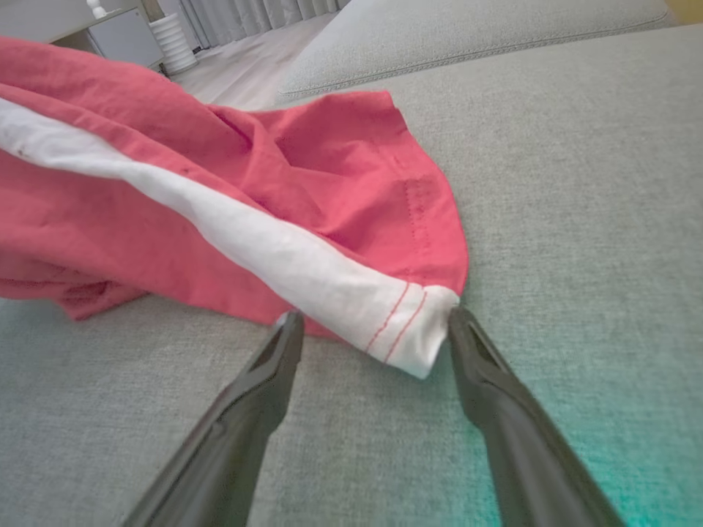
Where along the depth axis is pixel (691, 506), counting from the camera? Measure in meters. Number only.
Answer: 0.067
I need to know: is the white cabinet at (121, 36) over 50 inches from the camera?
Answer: yep
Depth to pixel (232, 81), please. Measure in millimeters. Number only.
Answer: 2263
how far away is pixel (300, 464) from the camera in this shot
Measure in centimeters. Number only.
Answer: 9.7
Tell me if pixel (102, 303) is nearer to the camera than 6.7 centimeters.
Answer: nope
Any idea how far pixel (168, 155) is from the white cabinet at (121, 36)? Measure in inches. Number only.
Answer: 116.4
